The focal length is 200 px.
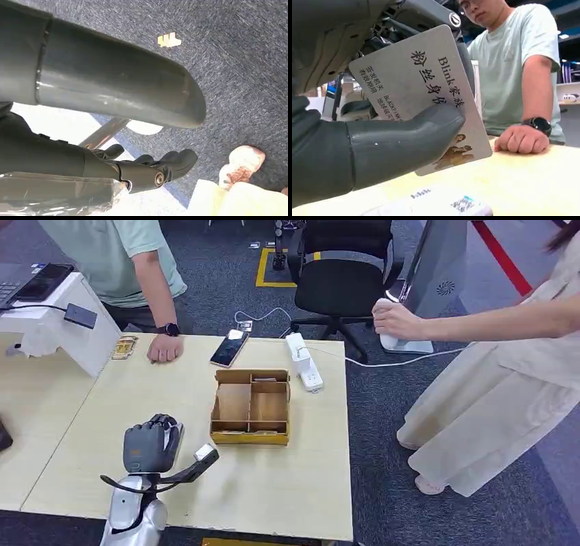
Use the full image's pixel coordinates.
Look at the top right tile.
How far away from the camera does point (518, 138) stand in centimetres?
41.1

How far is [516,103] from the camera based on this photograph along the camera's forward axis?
2.436 ft

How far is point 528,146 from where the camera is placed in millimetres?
399

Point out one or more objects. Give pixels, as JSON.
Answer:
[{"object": "card", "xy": [430, 85]}]

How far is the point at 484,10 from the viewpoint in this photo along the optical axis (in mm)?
707

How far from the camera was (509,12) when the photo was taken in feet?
2.41

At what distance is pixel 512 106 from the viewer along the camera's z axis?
0.76 meters
